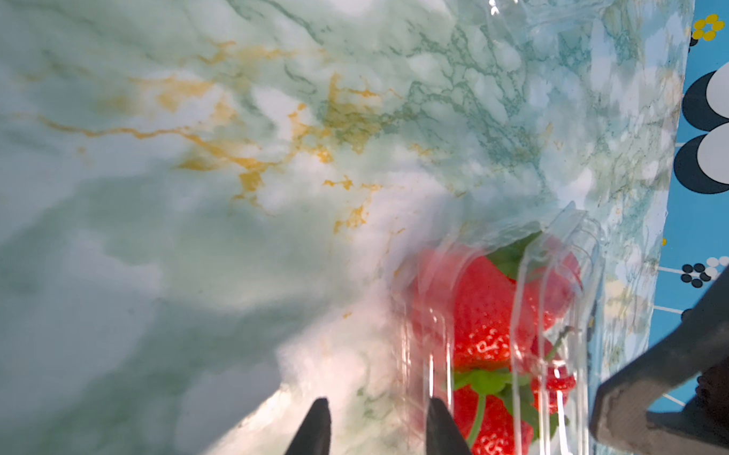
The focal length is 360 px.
| the surface at column 116, row 425 z-depth | 8cm |
| distance the surface at column 116, row 425 to the surface at column 121, row 202 | 5cm |
| sensor-to-surface at column 507, row 341 distance | 12cm |
| depth of the surface at column 79, row 132 | 7cm |
| the surface at column 594, row 48 observed depth | 23cm |
| closest to lens, the surface at column 121, row 202 or the surface at column 247, row 295 | the surface at column 121, row 202 |
| range the surface at column 62, row 447 to the surface at column 79, row 132 | 6cm |
| distance from camera to the surface at column 62, row 447 | 7cm |
